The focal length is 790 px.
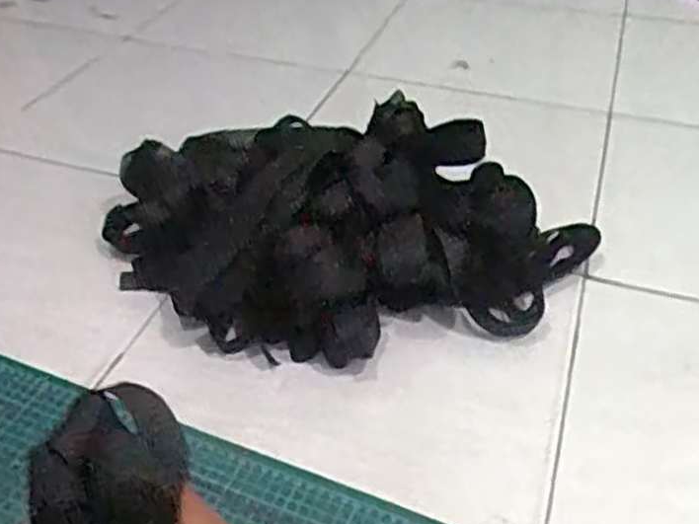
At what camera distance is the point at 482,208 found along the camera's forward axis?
846 mm

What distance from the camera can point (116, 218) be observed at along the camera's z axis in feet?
2.792

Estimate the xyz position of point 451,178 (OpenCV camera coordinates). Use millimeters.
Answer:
(109, -90, 853)

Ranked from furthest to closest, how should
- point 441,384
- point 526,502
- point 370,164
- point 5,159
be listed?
point 5,159 > point 370,164 > point 441,384 > point 526,502

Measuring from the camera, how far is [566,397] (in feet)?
2.324

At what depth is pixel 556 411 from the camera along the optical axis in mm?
695

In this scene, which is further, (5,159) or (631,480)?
(5,159)

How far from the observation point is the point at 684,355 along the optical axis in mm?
772

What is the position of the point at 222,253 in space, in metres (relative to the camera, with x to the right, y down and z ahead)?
(-0.125, -0.009, 0.773)

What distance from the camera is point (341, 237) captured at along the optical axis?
78.0 cm

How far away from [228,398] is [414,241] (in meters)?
0.244

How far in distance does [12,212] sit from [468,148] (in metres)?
0.538

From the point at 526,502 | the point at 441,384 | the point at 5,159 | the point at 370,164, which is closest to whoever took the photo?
the point at 526,502

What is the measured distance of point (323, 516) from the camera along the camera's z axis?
1.988 ft

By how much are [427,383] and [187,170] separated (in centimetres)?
33.4

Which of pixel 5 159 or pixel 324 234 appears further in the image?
pixel 5 159

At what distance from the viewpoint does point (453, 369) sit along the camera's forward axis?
732 mm

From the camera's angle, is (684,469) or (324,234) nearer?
(684,469)

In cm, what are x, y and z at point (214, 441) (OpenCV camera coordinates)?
(-11.2, 15.0, 65.4)

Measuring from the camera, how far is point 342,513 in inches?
23.91

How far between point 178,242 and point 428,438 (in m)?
0.323

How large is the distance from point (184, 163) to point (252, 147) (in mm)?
83

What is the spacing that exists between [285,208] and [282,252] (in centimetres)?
4.3
